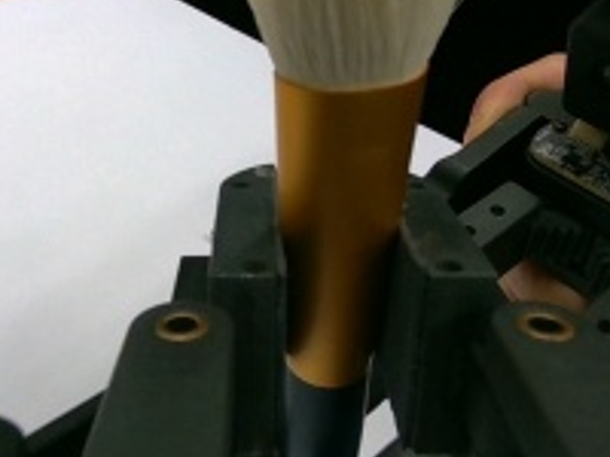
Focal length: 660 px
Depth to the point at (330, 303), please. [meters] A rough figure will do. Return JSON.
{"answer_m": 0.09}
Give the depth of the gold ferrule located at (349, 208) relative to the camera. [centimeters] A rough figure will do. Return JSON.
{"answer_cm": 8}
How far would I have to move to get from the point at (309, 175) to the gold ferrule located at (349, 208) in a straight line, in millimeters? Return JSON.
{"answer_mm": 7}
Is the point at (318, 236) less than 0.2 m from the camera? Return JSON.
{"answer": true}
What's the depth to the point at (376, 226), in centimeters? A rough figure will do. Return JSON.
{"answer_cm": 9}
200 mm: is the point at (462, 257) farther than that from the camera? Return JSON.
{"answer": false}
